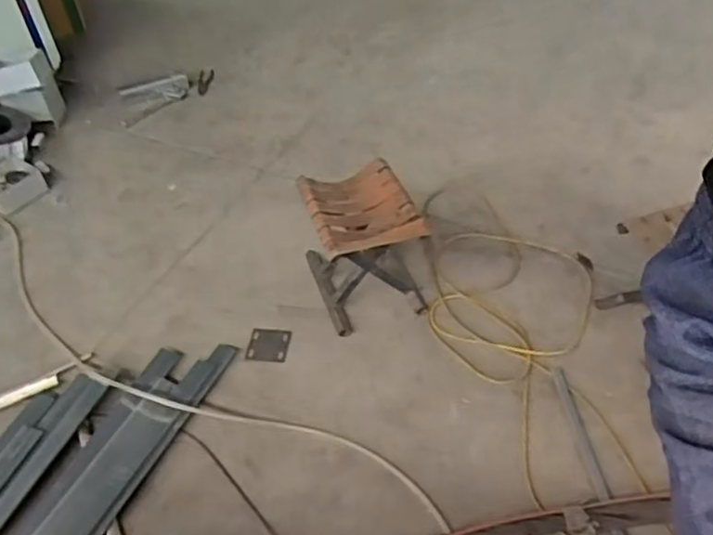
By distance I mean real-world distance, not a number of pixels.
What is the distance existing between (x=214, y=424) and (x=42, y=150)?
1.50 m

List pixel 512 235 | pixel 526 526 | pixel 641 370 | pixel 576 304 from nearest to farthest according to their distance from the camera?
pixel 526 526, pixel 641 370, pixel 576 304, pixel 512 235

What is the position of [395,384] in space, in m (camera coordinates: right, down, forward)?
(0.095, 0.283, 1.603)

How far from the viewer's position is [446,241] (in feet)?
6.44

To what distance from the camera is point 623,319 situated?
5.717 ft

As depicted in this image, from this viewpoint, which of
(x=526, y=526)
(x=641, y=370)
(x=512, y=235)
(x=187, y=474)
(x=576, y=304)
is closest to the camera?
(x=526, y=526)

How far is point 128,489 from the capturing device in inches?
56.13

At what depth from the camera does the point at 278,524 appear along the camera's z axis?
4.509ft

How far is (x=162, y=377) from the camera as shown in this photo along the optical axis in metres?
1.65

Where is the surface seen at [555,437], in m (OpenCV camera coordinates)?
(0.443, 0.379, 1.485)

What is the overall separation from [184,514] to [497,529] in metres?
0.64

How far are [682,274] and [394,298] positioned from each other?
141.2cm

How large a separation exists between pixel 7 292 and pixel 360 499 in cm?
125.0

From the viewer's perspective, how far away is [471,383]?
1.61 metres

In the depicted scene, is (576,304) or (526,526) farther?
(576,304)

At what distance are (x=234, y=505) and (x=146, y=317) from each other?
595 mm

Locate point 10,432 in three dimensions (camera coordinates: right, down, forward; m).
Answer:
(-0.785, 0.374, 1.511)

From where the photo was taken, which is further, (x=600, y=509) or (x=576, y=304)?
(x=576, y=304)

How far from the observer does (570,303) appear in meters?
1.78

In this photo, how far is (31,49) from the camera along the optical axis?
2.59m

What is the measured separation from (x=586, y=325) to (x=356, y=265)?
61.3cm

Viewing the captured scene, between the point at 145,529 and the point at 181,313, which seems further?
the point at 181,313

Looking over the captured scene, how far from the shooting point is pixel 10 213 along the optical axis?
223.0 cm
